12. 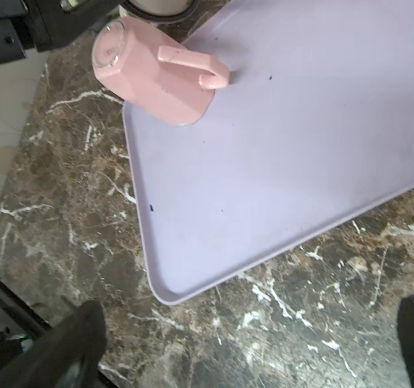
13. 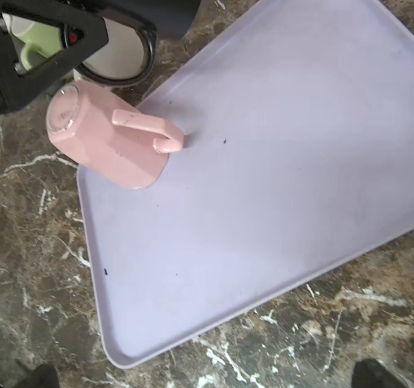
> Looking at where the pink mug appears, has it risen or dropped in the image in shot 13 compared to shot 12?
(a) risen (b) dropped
b
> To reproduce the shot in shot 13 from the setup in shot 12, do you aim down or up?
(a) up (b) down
a
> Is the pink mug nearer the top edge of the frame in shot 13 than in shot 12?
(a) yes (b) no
b
